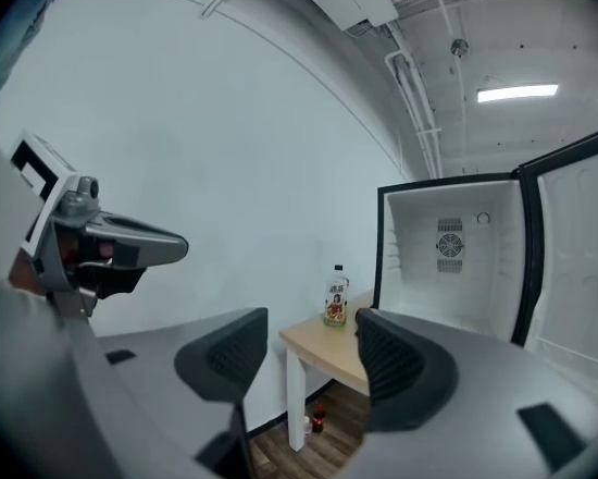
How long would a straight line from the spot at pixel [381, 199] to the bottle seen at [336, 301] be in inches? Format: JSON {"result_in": 14.6}
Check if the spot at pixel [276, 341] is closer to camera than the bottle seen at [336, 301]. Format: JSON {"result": false}
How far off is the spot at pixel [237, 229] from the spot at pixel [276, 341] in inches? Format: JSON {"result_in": 20.6}
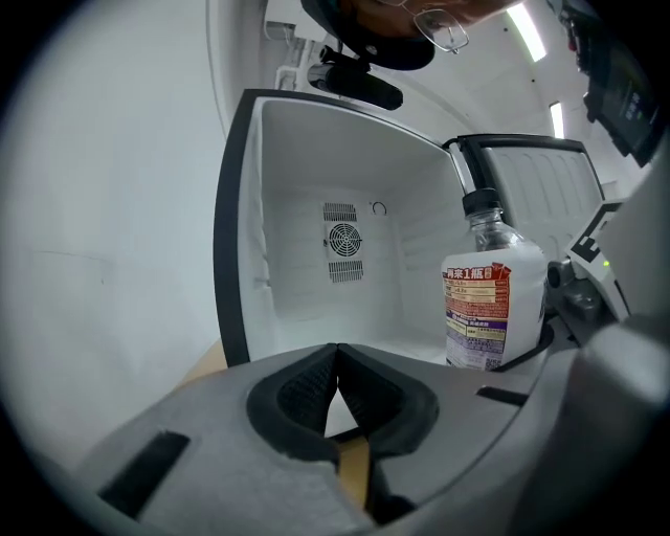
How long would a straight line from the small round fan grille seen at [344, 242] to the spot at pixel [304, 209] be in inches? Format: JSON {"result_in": 4.9}
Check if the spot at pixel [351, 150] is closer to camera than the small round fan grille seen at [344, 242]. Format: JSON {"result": true}
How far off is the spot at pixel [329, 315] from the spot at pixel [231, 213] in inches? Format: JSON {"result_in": 11.5}
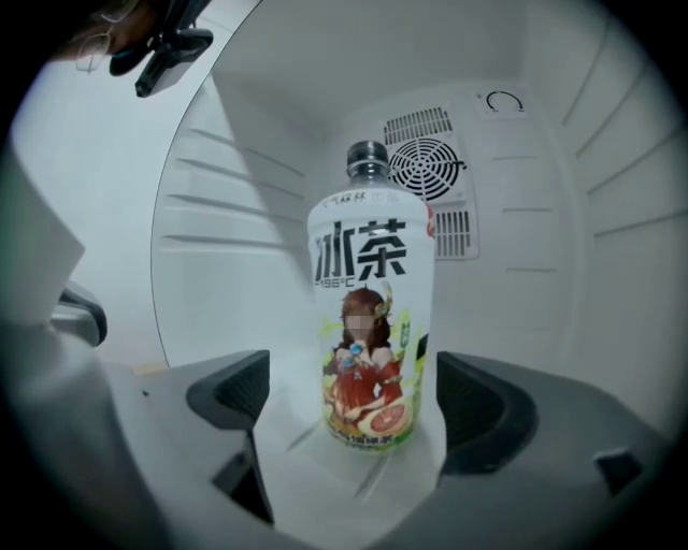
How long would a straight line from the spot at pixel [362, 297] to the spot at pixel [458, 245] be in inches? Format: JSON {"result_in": 5.4}
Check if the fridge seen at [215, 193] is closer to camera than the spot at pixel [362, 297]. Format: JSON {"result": false}
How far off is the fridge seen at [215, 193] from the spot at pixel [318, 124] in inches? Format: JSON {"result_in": 8.2}
